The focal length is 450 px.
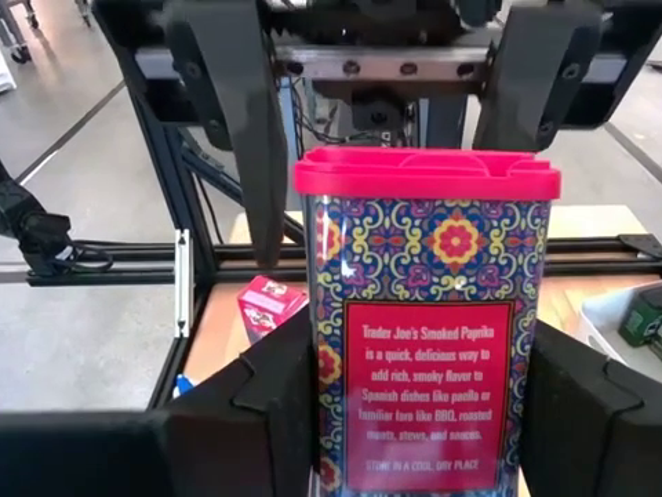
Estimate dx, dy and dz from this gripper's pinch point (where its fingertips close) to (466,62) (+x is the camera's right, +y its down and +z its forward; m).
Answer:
(0.027, -0.082, 0.043)

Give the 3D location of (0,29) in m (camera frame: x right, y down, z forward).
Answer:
(-2.772, -1.848, 4.013)

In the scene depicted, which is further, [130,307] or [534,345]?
[130,307]

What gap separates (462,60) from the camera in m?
0.15

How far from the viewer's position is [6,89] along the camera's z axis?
12.421 feet

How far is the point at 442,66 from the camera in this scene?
5.99 inches

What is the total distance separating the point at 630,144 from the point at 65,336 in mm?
3178

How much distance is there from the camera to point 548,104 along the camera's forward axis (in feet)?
0.48

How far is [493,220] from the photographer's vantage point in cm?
7.0

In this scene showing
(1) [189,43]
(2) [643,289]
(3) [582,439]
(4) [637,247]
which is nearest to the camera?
(3) [582,439]

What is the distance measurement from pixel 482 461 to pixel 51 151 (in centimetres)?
343.2

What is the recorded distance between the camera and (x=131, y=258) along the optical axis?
773 millimetres

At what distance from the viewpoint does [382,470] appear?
3.18 inches

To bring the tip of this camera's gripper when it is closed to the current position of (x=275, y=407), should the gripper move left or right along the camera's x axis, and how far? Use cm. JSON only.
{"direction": "left", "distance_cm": 2.8}

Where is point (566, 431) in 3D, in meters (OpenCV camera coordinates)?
(0.038, 0.029, 0.068)

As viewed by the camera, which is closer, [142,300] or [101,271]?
[101,271]

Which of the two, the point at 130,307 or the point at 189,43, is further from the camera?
the point at 130,307

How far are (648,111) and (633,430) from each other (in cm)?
381.7

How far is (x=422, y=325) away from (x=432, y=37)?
116mm

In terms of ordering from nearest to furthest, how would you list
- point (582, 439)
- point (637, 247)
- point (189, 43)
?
point (582, 439) → point (189, 43) → point (637, 247)

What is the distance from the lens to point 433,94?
0.545 ft

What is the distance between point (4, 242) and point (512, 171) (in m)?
2.74

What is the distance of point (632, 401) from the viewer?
0.06 meters

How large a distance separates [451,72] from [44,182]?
3.00 meters

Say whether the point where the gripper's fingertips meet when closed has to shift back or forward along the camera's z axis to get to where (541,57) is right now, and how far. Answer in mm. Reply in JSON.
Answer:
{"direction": "forward", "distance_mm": 18}

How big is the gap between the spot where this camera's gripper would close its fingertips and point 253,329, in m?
0.47

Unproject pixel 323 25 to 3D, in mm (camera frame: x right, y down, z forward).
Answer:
(-2, -75, 151)
